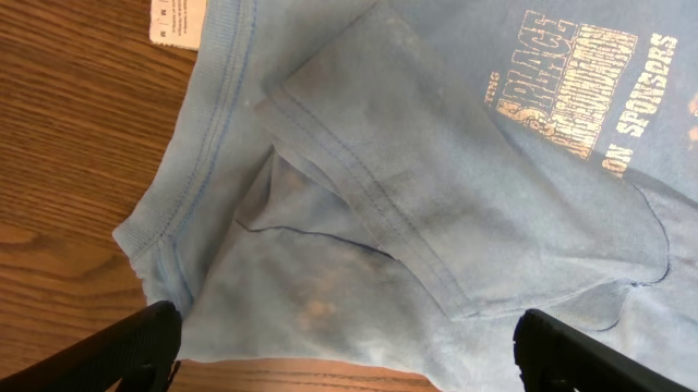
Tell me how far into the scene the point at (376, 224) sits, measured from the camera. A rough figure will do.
about 178 mm
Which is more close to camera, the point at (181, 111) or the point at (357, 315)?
the point at (181, 111)
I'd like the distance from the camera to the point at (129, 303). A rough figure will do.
about 193 mm
